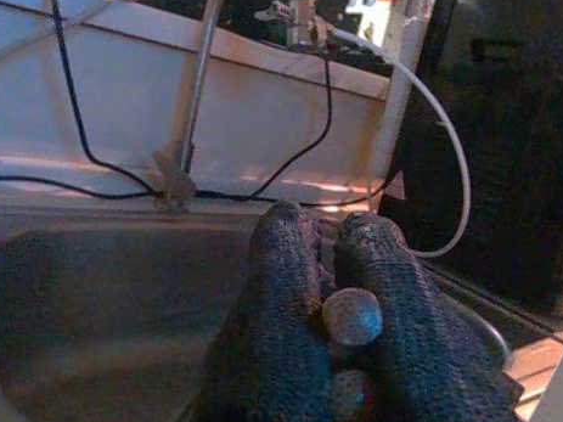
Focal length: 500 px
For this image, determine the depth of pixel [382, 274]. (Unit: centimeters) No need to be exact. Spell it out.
seven centimetres

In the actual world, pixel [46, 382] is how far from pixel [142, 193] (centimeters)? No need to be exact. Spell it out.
twenty-four centimetres

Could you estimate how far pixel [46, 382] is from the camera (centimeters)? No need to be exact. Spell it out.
forty-eight centimetres

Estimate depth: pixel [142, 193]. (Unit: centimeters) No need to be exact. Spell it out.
sixty-two centimetres

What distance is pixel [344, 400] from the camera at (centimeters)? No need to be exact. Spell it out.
six centimetres

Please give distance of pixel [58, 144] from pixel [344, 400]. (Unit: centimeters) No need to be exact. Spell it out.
fifty-seven centimetres

